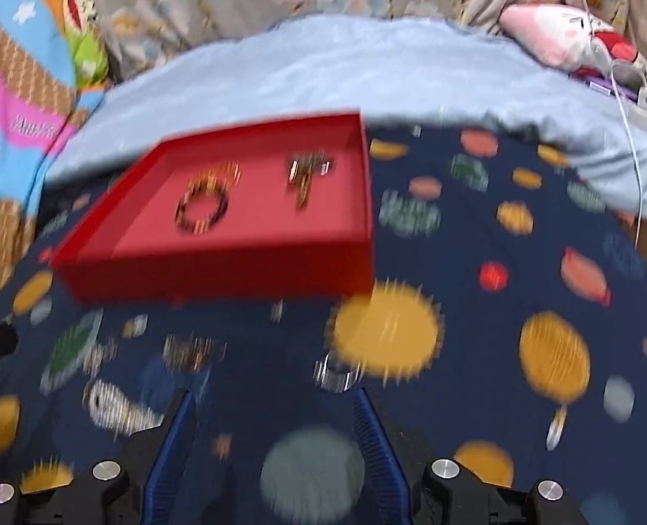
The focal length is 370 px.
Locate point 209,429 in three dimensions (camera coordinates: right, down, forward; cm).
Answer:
(-6.0, 8.9, 17.9)

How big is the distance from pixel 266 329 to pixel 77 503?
17.8cm

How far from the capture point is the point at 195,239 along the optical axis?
31.5 centimetres

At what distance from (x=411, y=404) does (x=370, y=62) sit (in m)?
0.691

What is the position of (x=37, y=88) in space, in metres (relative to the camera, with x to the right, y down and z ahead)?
(-0.593, -0.409, 0.565)

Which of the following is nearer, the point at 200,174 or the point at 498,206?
the point at 498,206

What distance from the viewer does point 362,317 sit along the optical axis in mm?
226

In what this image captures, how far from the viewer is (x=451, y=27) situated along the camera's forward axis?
3.118ft

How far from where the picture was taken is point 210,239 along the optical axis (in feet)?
1.024

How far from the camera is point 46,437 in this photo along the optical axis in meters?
0.172

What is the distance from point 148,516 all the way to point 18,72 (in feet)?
3.029

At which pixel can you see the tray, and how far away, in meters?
[213, 275], 0.232 meters

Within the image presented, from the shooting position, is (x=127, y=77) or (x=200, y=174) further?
(x=127, y=77)

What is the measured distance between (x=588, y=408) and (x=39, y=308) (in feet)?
1.419

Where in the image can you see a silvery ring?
(336,374)

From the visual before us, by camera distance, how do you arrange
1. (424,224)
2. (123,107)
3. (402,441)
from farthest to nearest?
(123,107), (424,224), (402,441)

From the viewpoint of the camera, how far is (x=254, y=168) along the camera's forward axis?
1.335 ft

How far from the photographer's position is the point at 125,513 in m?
0.055

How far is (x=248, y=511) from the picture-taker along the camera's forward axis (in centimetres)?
14.3
